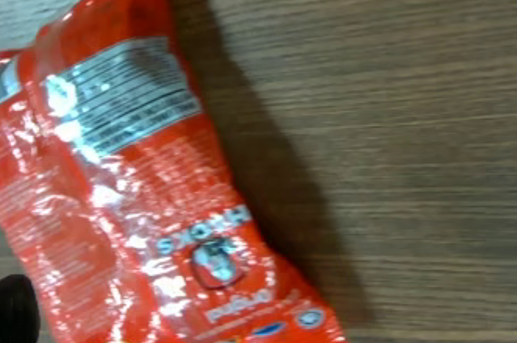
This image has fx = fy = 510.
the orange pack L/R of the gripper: left
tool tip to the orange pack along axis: 6 cm
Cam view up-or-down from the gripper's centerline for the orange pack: down
